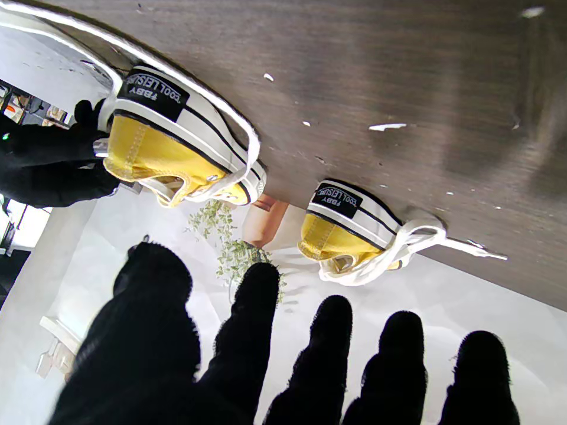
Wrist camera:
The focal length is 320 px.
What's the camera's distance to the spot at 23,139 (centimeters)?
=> 23.5
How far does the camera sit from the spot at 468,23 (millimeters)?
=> 68
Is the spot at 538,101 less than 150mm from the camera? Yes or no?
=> yes
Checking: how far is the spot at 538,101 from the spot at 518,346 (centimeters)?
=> 50.8
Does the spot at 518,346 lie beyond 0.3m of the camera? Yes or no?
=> yes
